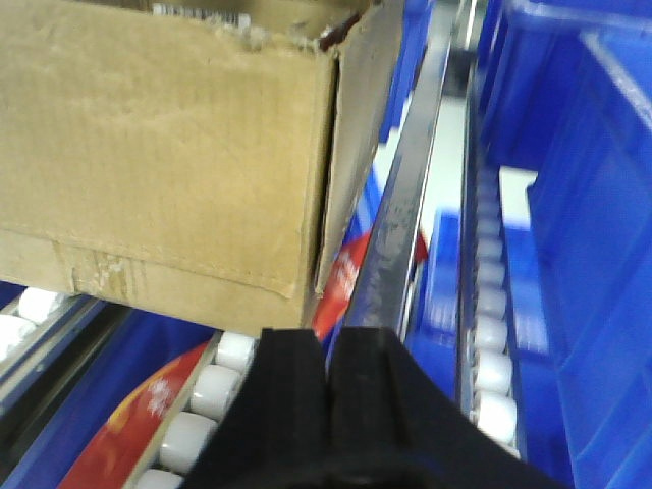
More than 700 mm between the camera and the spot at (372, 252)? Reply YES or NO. NO.
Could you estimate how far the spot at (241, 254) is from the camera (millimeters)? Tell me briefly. Depth: 287 mm.
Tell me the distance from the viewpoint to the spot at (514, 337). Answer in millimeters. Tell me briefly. Around 373 mm.
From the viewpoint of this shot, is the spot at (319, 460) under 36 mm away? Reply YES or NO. NO.
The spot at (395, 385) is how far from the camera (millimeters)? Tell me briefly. 88 mm, roughly.
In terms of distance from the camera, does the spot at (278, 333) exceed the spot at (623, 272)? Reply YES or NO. NO.
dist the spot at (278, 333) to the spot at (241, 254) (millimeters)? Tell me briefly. About 183 mm apart.
